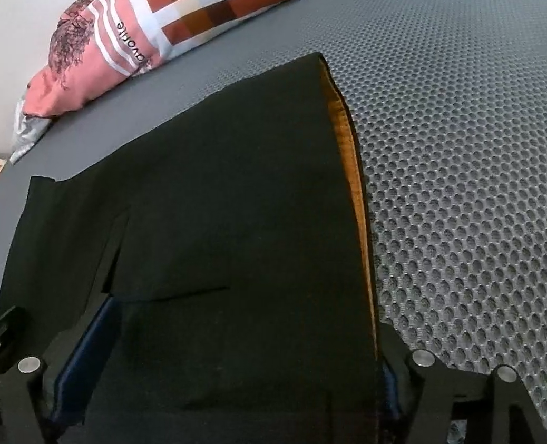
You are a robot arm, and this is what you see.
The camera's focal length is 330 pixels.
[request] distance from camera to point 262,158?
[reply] 4.9 in.
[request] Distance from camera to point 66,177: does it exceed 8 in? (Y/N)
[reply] Y.
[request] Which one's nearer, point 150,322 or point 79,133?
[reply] Point 150,322.
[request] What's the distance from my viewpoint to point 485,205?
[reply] 4.7 in.
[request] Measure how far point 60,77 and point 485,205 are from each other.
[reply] 21.9 in.
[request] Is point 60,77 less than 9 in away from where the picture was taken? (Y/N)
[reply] N.
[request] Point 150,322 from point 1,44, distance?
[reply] 30.2 in.
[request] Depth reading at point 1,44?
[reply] 17.6 in.
